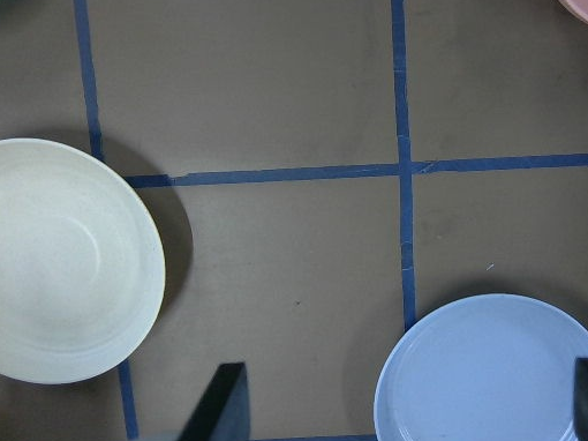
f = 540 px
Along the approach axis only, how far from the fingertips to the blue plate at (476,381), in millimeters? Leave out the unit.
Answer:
286
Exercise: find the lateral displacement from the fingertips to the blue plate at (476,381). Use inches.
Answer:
right by 3.2
